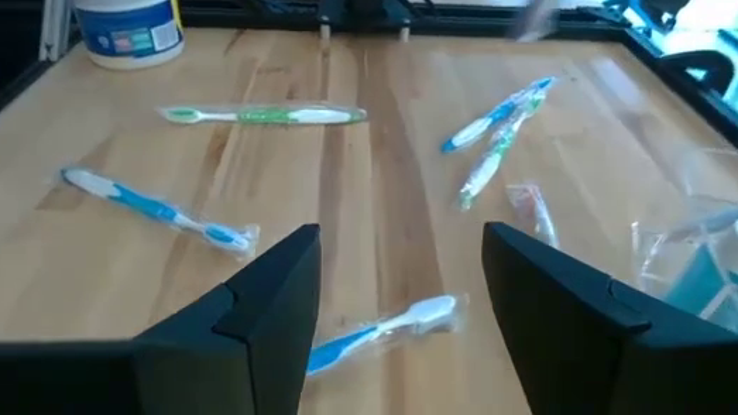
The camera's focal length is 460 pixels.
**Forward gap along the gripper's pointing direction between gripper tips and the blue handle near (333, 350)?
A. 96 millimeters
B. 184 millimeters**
A

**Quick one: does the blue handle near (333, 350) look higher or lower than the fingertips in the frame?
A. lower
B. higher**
A

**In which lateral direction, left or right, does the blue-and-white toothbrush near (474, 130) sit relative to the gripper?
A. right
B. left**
A

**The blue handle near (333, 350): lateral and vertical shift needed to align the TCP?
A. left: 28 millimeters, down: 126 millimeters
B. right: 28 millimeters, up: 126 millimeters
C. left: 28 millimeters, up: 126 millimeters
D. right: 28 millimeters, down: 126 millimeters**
A

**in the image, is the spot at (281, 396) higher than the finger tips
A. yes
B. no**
B

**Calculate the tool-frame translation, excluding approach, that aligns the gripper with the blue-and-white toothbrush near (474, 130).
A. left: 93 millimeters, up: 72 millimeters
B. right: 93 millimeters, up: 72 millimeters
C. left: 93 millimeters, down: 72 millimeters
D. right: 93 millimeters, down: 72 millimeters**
D

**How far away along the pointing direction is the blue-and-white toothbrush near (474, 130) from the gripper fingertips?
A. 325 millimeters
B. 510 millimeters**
A

